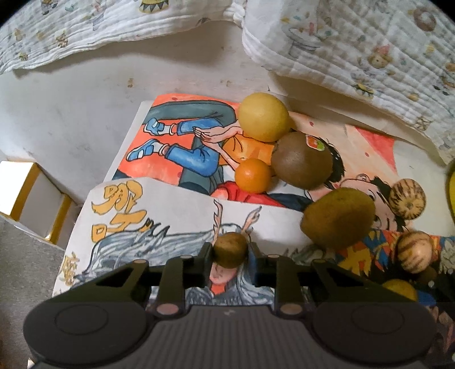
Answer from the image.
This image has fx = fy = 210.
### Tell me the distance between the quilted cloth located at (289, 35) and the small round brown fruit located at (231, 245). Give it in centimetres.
17.4

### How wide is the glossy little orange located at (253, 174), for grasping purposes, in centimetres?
3.4

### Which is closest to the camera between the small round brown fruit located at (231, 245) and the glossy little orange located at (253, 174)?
small round brown fruit

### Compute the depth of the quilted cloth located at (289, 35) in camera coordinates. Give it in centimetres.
13.0

